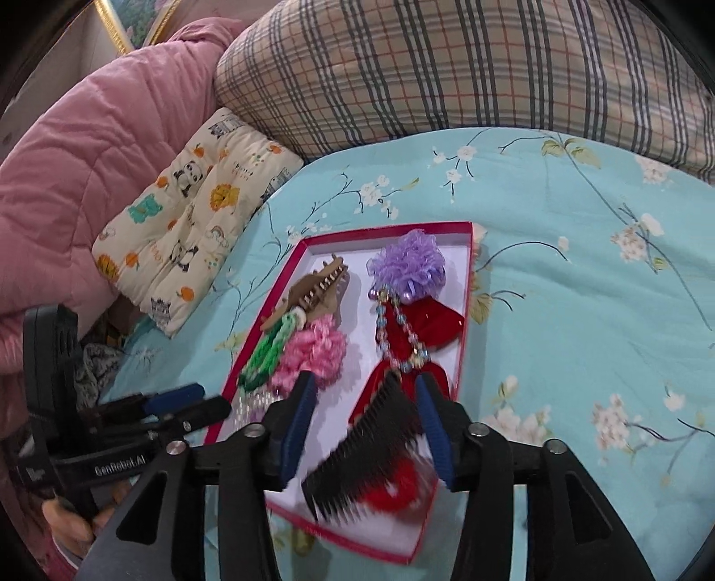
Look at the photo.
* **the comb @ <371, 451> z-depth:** 15.9 cm
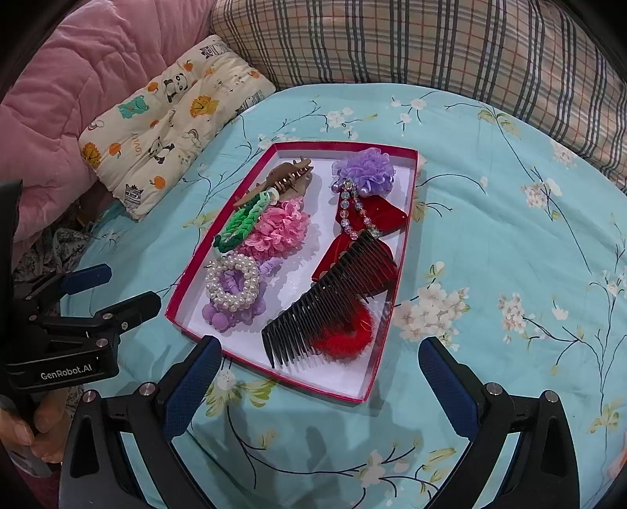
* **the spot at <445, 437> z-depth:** 13.7 cm
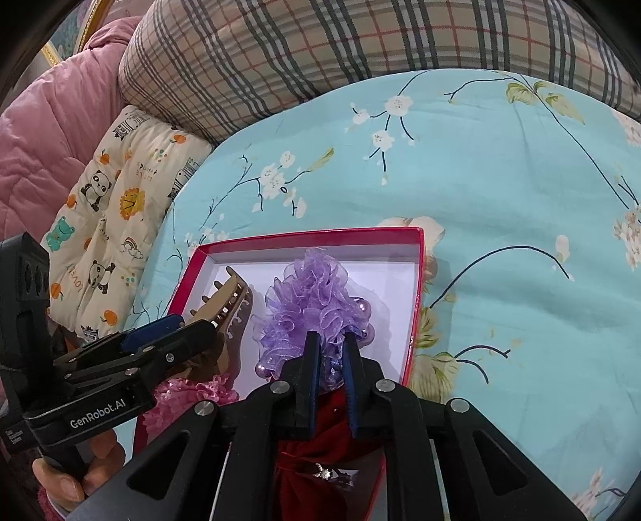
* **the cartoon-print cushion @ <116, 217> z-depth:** 31.3 cm
